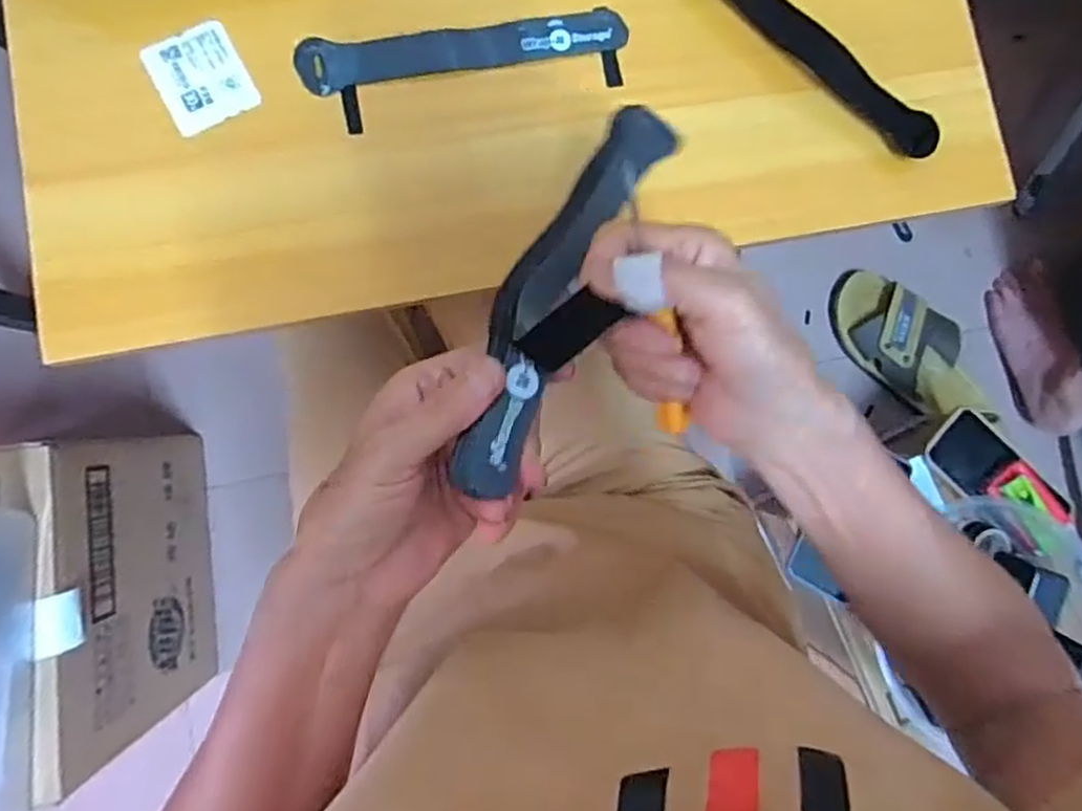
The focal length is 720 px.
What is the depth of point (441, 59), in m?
0.443
